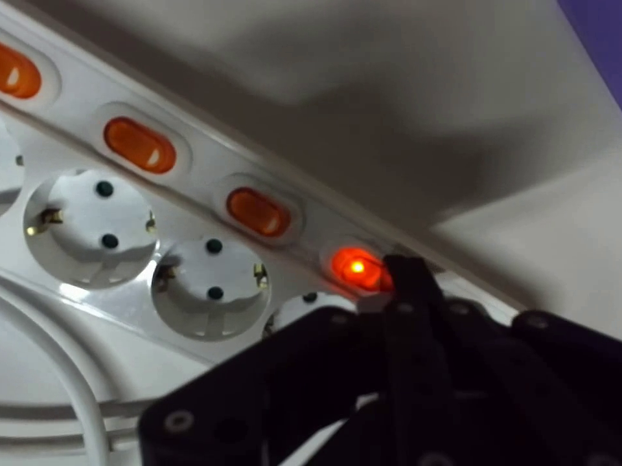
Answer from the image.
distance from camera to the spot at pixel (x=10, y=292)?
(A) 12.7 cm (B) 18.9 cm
B
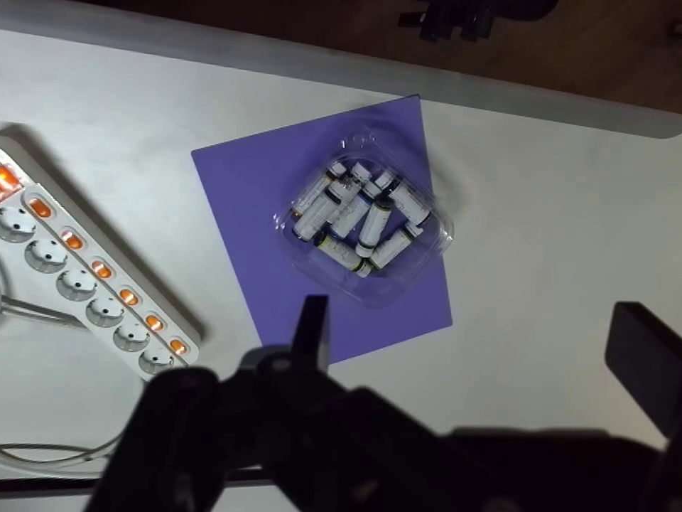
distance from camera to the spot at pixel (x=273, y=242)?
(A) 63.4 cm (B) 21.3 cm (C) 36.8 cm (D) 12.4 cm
A
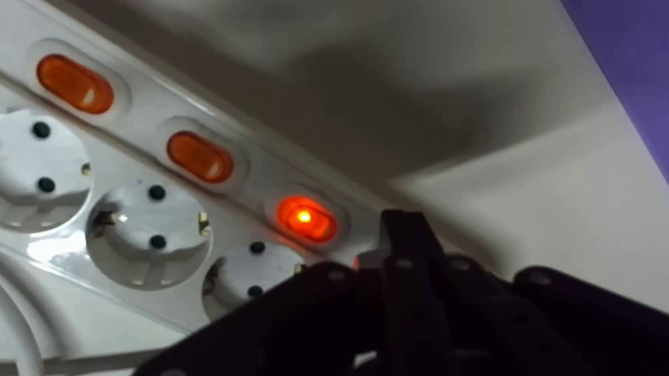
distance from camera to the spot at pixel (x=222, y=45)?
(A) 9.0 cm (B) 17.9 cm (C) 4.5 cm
B
